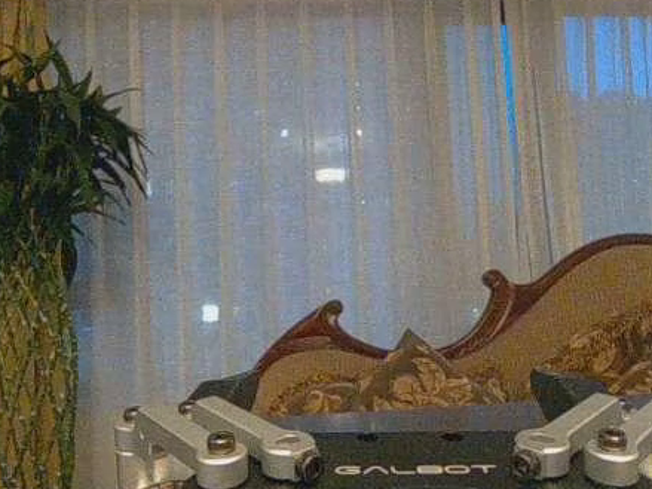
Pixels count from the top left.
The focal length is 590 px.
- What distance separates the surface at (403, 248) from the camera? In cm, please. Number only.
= 268.4
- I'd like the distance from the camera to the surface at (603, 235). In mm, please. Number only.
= 2640
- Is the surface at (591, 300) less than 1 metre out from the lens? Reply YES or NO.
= NO
